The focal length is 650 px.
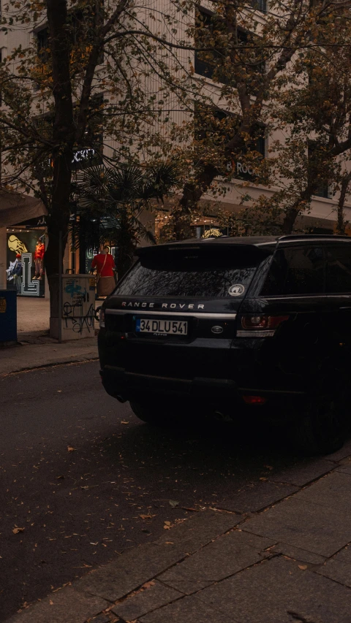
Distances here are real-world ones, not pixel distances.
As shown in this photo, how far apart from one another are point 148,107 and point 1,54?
1713 centimetres

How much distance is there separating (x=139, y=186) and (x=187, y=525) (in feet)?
35.9

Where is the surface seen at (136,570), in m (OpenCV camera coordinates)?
(-0.19, 1.24, 3.11)

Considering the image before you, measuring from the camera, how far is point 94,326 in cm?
1356

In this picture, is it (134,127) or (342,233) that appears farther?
(342,233)

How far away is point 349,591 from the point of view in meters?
2.86

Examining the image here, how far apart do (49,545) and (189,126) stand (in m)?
13.3

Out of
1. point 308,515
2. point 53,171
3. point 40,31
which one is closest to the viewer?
point 308,515

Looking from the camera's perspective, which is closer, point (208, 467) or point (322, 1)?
point (208, 467)

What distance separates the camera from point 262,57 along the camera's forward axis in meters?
13.9

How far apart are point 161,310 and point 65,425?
191 centimetres

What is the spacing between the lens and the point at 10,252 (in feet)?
101

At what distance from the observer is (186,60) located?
21.9 meters

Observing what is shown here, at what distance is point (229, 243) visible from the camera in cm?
473

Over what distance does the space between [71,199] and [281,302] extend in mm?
9988

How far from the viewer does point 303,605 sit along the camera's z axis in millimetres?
2768

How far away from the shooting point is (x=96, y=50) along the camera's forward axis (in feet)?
37.9

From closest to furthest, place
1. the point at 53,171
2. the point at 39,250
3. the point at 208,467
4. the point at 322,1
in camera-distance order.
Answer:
the point at 208,467 → the point at 53,171 → the point at 322,1 → the point at 39,250

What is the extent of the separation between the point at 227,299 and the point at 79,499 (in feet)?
5.45

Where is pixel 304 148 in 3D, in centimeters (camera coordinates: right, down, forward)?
(415, -524, 2086)

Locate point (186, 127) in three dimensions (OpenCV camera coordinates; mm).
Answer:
(253, -4396, 15477)

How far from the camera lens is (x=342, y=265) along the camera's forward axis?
5570mm

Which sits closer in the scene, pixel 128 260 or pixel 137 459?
pixel 137 459
